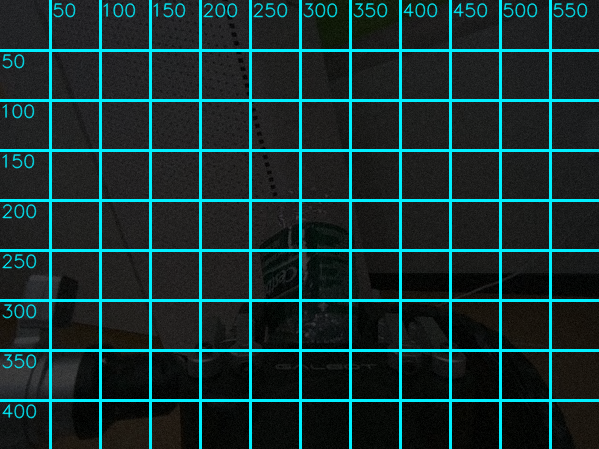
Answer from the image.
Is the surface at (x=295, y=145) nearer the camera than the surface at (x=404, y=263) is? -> Yes
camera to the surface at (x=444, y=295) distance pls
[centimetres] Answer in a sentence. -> Its depth is about 107.5cm.
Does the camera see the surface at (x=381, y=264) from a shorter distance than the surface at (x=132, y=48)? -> No
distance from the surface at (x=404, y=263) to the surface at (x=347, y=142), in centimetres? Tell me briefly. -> About 41.9cm.
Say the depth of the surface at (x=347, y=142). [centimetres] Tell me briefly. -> Estimated at 111.0cm.
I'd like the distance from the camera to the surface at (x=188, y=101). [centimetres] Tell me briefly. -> Looks like 69.4cm.
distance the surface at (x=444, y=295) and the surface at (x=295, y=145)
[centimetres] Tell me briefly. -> About 68.4cm, straight-line.
